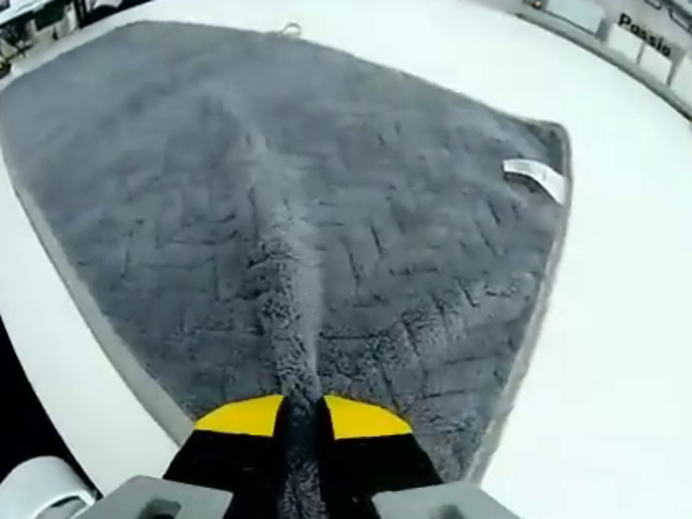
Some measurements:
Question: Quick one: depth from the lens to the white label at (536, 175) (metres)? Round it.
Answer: 0.22 metres

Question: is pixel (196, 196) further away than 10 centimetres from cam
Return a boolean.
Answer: true

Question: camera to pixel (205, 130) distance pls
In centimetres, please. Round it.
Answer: 22 centimetres

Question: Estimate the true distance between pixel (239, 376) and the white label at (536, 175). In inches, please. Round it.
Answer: 9 inches

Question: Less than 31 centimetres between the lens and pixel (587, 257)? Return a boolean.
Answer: true

